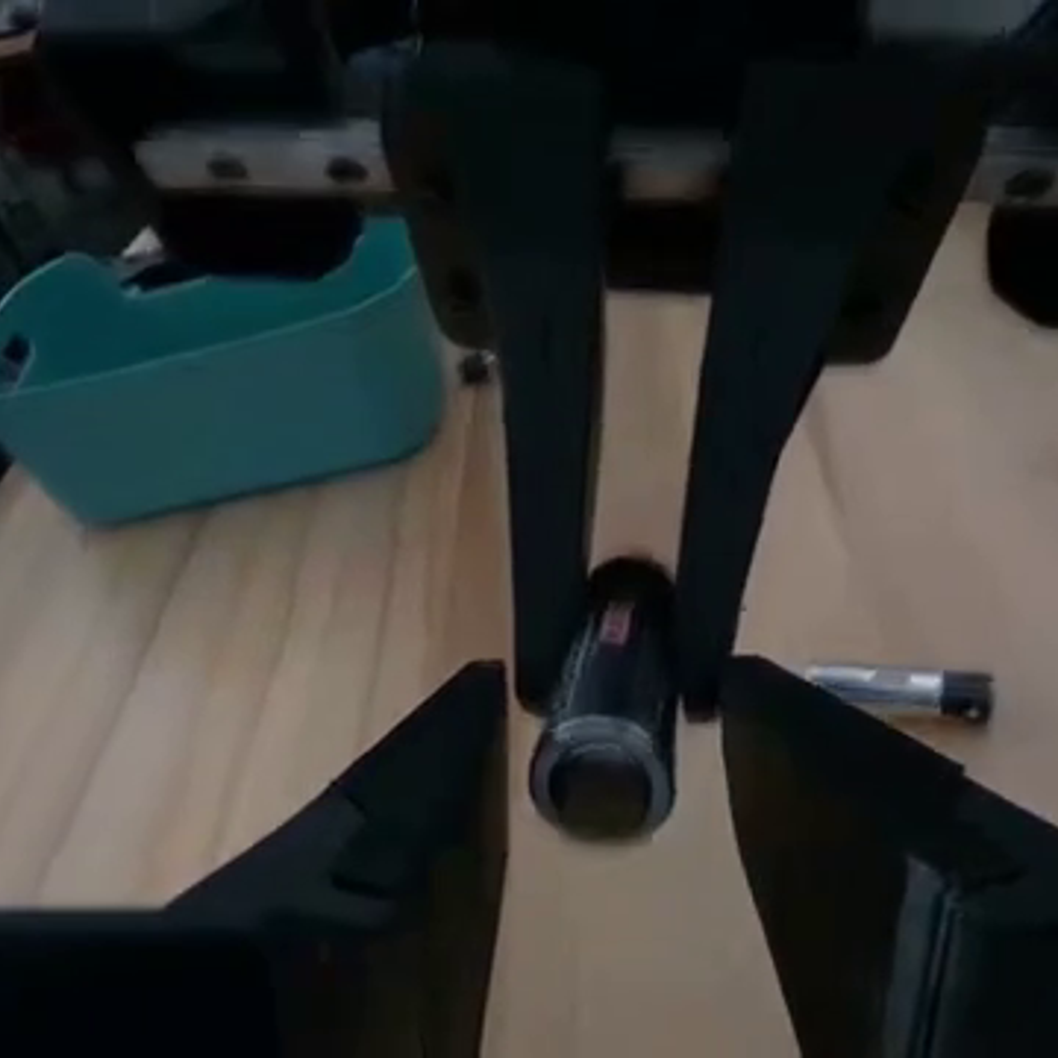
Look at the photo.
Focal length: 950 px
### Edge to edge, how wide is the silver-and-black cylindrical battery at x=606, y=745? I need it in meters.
0.013 meters

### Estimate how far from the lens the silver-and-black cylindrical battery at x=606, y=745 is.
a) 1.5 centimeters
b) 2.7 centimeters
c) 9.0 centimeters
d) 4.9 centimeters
c

